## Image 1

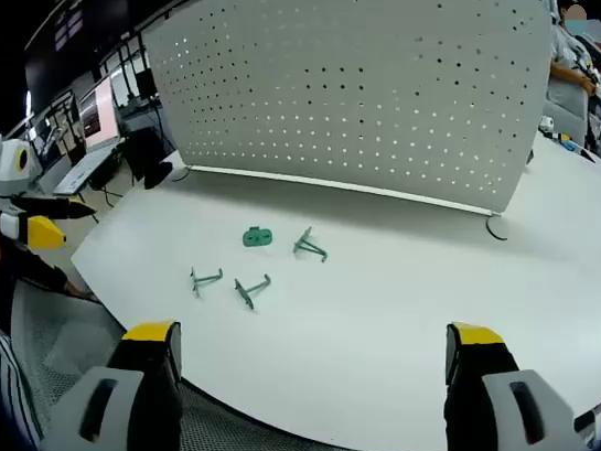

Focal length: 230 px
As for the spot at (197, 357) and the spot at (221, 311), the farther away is the spot at (221, 311).
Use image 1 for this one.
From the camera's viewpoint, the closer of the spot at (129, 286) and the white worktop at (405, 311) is the white worktop at (405, 311).
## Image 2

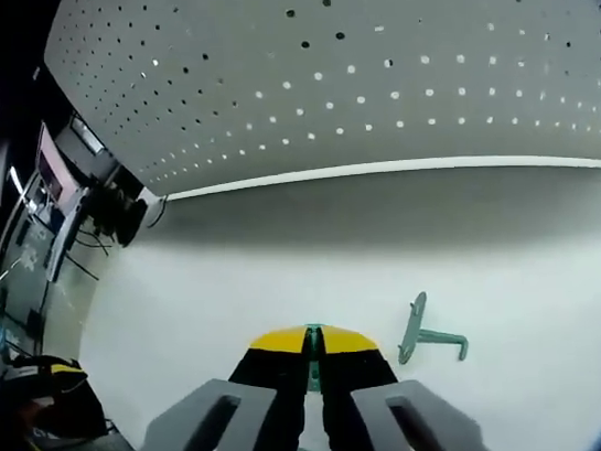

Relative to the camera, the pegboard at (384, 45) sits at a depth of 10.9 cm.
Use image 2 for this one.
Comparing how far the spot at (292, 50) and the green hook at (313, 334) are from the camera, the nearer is the green hook at (313, 334).
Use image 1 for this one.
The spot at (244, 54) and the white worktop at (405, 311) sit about 41.9 cm from each other.
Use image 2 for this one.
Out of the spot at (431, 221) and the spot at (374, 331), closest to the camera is the spot at (374, 331).
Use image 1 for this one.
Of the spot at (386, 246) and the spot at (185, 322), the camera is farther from the spot at (386, 246).
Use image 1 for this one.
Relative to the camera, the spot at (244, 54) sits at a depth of 28.1 cm.
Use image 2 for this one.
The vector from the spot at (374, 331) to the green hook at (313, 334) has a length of 5.4 cm.
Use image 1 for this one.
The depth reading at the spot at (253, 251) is 32.7 cm.
